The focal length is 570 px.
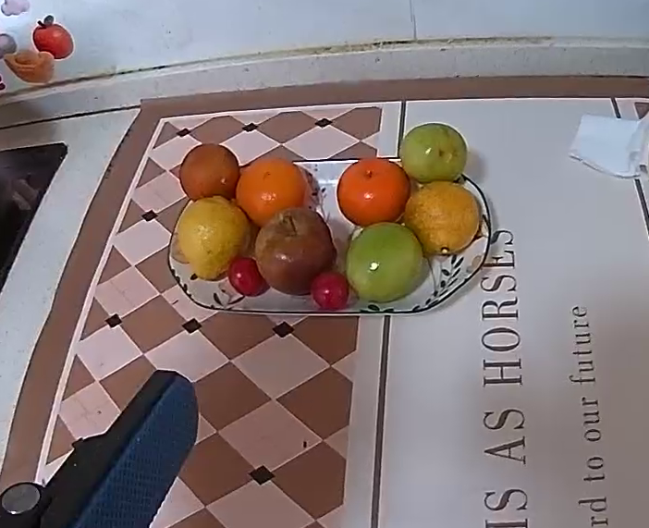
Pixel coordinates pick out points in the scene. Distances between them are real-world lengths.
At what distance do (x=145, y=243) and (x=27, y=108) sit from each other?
0.35m

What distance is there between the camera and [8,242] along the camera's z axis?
23.23 inches

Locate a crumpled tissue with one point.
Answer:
(611, 142)

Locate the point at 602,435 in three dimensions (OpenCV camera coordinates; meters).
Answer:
(0.189, 0.125, 0.353)

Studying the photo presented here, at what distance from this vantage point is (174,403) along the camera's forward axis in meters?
0.11

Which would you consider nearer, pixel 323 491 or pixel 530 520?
pixel 530 520

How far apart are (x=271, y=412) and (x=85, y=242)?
0.29 m

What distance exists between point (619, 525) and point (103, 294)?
476mm

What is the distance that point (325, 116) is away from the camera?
59.4cm

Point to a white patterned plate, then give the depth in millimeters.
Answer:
[464,276], 424 millimeters

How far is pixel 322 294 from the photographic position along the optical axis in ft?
1.38

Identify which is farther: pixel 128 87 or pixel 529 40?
pixel 128 87

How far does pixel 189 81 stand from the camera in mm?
644

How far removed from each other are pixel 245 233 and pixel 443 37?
300 mm

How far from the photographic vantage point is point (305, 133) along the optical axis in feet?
1.92

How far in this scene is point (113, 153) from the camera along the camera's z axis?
2.094ft

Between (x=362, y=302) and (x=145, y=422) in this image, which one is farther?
(x=362, y=302)

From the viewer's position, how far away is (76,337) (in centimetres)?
50.1

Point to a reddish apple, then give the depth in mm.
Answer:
[292,251], 424 mm

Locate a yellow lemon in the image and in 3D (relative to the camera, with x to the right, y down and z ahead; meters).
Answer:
(212, 238), at (-0.091, -0.020, 0.454)

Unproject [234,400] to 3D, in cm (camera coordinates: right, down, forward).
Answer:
(-7.2, 10.6, 43.4)
